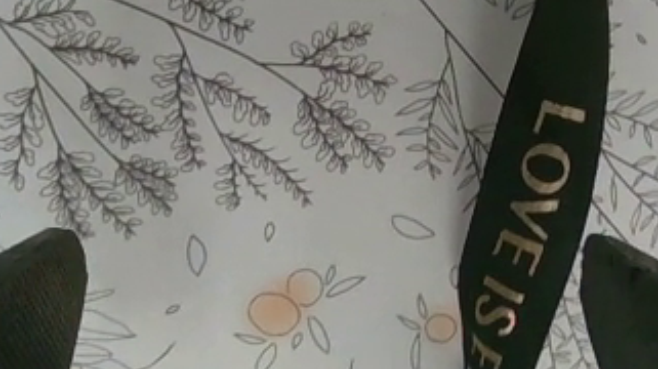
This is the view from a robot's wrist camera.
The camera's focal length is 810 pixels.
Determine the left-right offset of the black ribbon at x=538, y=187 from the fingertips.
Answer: Right 4.4 cm.
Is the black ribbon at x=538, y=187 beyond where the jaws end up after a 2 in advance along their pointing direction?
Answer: No.
